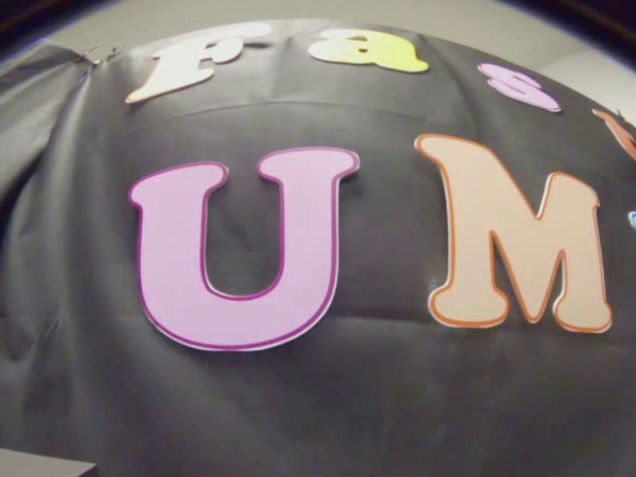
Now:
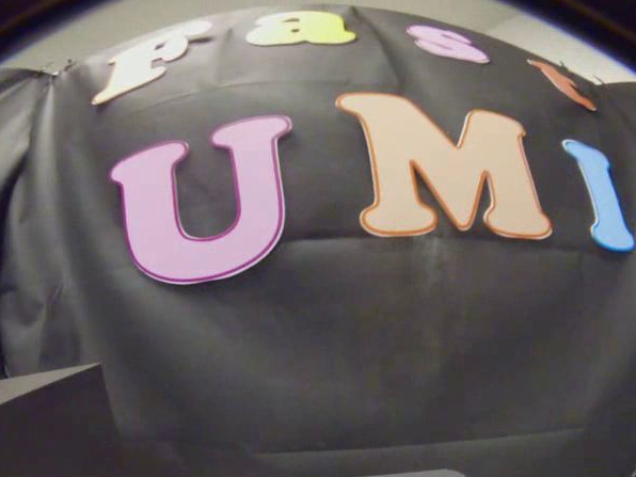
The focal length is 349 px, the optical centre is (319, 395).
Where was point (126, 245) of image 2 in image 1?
[137, 287]
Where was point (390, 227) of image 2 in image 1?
[459, 316]
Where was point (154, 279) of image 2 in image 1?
[166, 335]
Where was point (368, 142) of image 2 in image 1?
[448, 202]
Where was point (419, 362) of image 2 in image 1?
[459, 465]
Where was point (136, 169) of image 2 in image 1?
[161, 190]
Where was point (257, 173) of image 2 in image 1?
[310, 220]
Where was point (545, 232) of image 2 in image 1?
[606, 325]
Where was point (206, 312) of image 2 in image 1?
[224, 387]
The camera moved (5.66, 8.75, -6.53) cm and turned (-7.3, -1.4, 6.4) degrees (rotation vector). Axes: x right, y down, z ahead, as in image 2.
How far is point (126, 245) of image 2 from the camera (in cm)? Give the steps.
In image 1: (137, 287)
Lens distortion: too large to triangulate
Estimated depth ≈ 45.2 cm
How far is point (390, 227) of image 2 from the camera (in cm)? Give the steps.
In image 1: (459, 316)
Lens distortion: too large to triangulate
Estimated depth ≈ 40.6 cm
